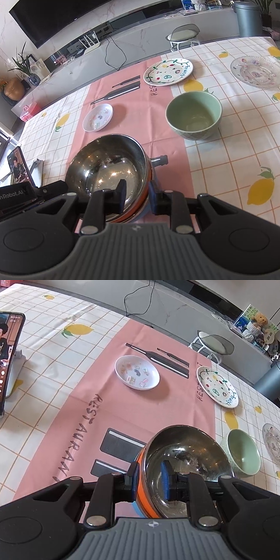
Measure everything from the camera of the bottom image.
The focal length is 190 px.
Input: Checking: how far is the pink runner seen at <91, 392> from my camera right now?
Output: 31.5 cm
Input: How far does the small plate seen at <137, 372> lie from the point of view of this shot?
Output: 38.5 cm
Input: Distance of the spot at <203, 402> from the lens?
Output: 41.8 cm
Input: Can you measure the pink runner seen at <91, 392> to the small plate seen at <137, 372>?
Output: 11.7 cm
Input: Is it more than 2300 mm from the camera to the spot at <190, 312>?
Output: No
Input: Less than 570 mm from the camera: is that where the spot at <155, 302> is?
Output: No
